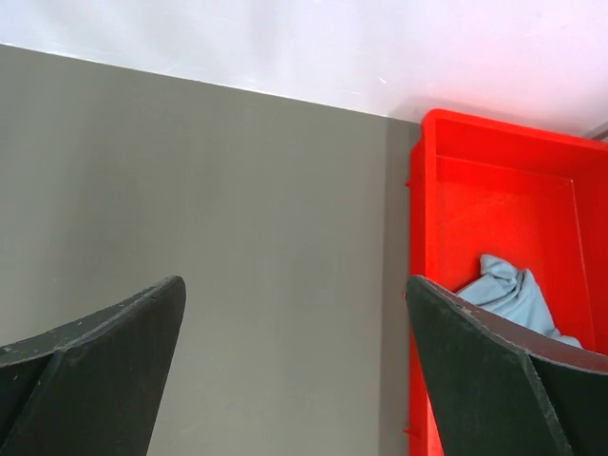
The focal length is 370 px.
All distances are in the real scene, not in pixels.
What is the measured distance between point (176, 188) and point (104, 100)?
0.143 m

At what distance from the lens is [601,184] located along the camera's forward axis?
506mm

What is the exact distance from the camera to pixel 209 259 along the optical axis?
0.419m

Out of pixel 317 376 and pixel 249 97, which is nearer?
pixel 317 376

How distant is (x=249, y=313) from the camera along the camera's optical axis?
412 mm

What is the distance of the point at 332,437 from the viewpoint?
0.394 meters

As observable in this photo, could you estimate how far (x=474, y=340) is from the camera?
92mm

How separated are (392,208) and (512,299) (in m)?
0.183

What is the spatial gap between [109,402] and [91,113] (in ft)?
1.453

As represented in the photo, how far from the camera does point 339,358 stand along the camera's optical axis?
41.8 centimetres

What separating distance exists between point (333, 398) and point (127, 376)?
0.348 metres

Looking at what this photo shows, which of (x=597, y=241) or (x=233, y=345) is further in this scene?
(x=597, y=241)

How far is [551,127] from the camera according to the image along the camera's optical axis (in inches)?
19.95

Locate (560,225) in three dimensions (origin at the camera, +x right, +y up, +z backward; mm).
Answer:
(366, 8, -524)

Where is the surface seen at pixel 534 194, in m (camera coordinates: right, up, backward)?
(0.330, 0.053, -0.528)

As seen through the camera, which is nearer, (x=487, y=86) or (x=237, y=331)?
(x=237, y=331)

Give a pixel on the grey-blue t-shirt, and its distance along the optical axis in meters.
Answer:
[513,294], 0.451 meters

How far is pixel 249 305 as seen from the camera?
1.360ft
